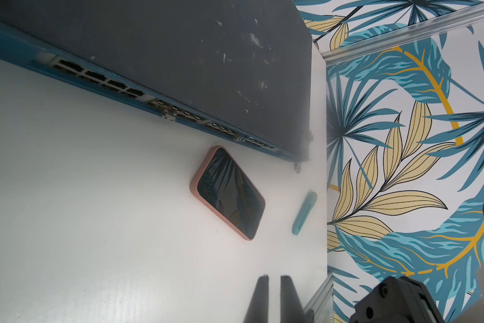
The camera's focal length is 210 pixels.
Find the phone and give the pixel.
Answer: (228,192)
